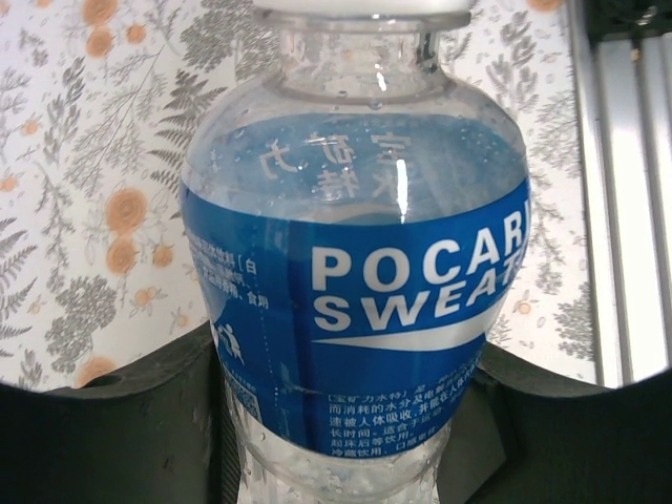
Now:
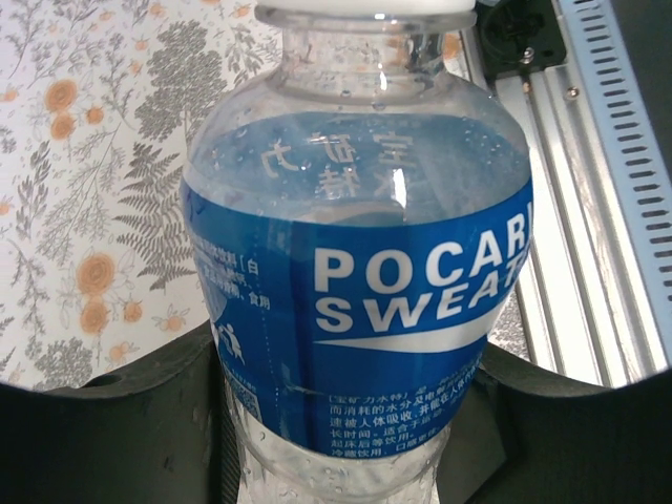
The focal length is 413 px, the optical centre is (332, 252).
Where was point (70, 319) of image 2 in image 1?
[96, 256]
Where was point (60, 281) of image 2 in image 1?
[87, 214]
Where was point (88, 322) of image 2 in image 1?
[115, 261]
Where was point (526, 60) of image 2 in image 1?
[643, 21]
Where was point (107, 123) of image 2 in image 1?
[149, 44]
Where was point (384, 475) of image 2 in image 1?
moved
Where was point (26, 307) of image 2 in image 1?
[50, 236]
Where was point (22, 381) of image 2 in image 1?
[42, 316]
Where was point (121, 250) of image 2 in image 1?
[155, 188]
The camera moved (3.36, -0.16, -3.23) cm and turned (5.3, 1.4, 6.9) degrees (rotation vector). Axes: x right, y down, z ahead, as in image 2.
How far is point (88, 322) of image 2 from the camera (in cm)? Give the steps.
In image 1: (115, 261)
Lens distortion: small
Without the rotation = (115, 261) rotated by (-5.3, -1.4, -6.9) degrees = (105, 327)
Shift in x = 105 - 88 = 17 px
Pixels from centre = 105 - 332 = -227 px
Depth = (focal length * move right - pixels from centre * move ahead) / shift = (413 * 3.36 - (-227) * (-3.23)) / 17 = (1387.68 - 733.21) / 17 = 654.47 / 17 = 38.5 cm
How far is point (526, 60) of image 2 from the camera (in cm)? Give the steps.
In image 1: (643, 21)
Lens distortion: small
Without the rotation = (643, 21) rotated by (-5.3, -1.4, -6.9) degrees = (587, 40)
Shift in x = 587 - 526 = 61 px
Pixels from centre = 587 - 332 = 255 px
Depth = (focal length * move right - pixels from centre * move ahead) / shift = (413 * 3.36 - 255 * (-3.23)) / 61 = (1387.68 - (-823.65)) / 61 = 2211.33 / 61 = 36.3 cm
